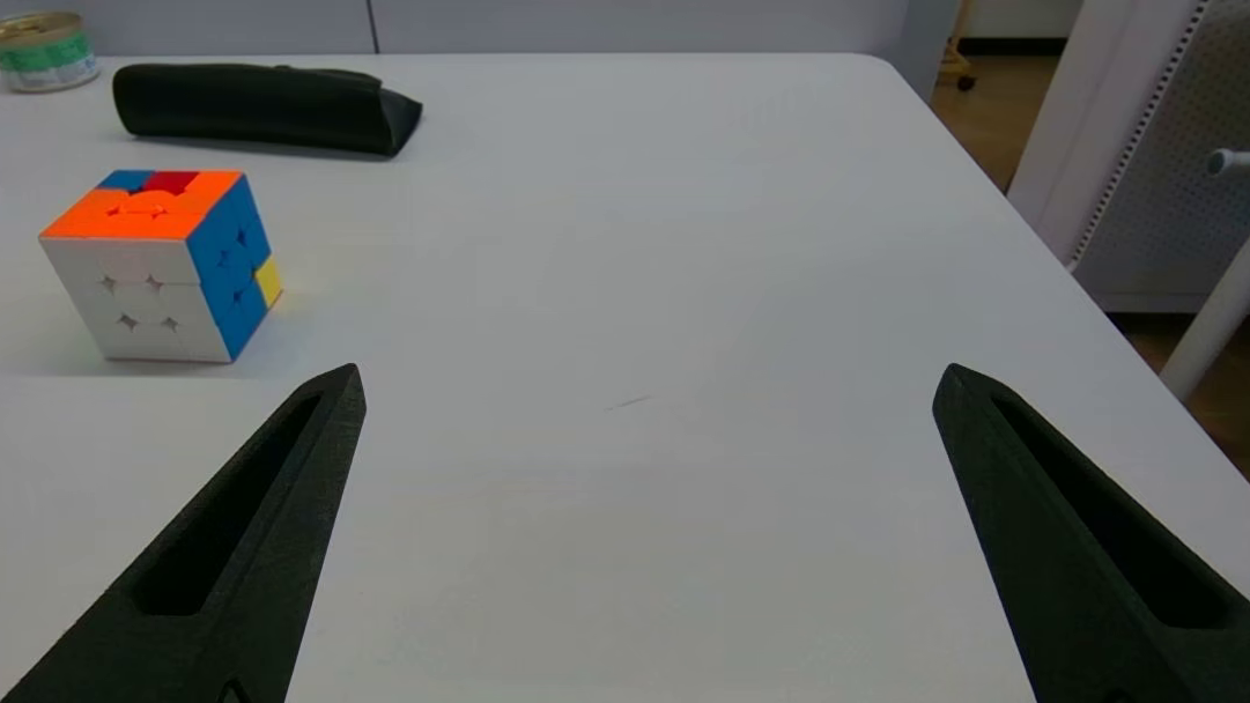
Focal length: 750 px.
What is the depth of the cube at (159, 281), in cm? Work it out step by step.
Actual size: about 8.3 cm
Edge pixels: (159, 171), (159, 361)
Apparent size = 361 - 171 = 190 px
Depth = focal length * actual size / apparent size = 750 * 8.3 / 190 = 32.8 cm
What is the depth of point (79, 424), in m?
0.32
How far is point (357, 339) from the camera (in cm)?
35.2
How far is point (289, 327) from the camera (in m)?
0.36
